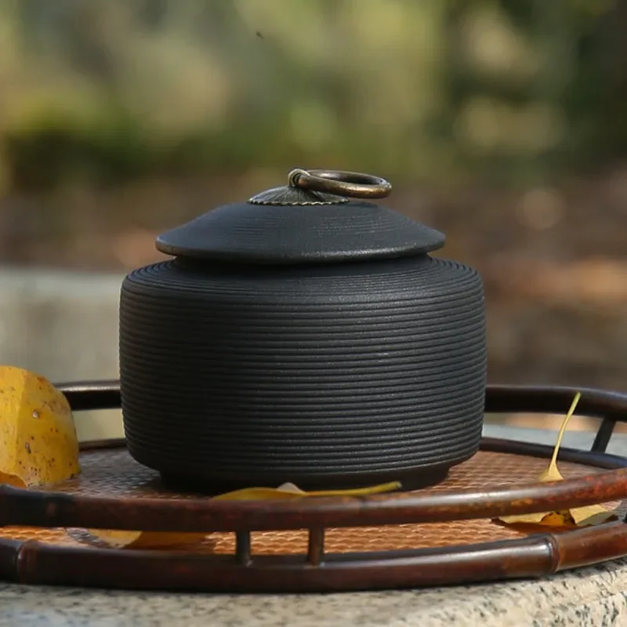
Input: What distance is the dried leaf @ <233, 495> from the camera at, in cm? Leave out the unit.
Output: 58.8
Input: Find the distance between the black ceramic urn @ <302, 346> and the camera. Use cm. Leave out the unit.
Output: 59.9
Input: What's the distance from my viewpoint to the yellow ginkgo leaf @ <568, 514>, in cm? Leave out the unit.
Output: 60.7
